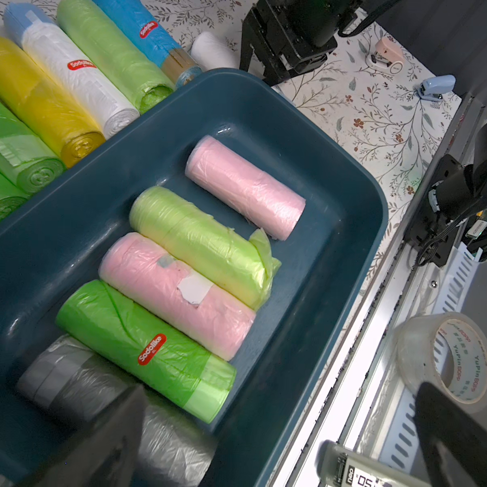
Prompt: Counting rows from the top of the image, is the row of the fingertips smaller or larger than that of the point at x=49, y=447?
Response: smaller

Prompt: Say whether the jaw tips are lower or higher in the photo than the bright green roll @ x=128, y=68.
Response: lower

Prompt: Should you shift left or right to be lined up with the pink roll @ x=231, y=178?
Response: left

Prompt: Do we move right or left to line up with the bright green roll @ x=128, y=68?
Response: left

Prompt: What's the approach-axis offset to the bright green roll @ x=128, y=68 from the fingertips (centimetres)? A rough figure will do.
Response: 27 centimetres

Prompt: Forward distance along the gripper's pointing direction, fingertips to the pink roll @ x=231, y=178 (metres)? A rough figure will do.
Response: 0.22 metres

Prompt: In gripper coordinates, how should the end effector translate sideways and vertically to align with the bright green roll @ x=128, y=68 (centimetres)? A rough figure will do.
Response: left: 16 centimetres; up: 11 centimetres

